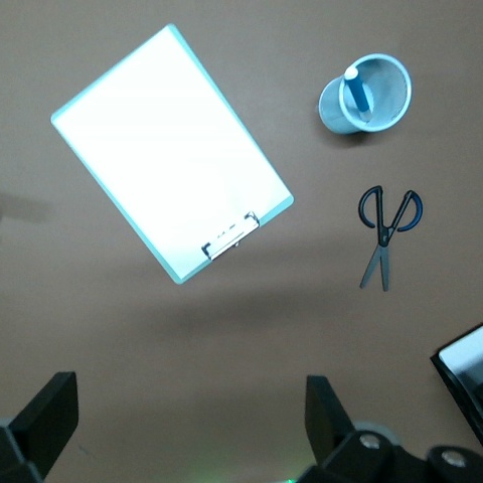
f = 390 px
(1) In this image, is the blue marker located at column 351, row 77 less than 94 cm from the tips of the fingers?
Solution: yes
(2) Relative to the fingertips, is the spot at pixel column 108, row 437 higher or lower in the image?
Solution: lower
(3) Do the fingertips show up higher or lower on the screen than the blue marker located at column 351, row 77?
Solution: lower
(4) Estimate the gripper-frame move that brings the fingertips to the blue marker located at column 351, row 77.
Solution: 16.6 cm to the right, then 21.7 cm up, then 31.2 cm forward
